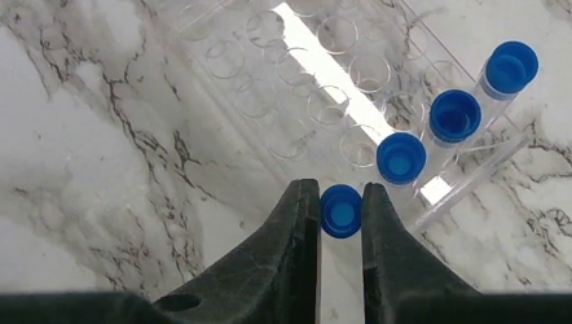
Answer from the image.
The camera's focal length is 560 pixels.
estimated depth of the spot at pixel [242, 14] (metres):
0.246
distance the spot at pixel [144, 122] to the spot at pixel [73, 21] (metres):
0.057
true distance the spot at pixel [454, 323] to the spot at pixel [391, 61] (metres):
0.211
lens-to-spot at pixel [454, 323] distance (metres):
0.032
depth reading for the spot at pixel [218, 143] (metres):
0.239
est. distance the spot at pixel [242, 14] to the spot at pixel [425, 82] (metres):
0.084
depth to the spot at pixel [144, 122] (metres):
0.245
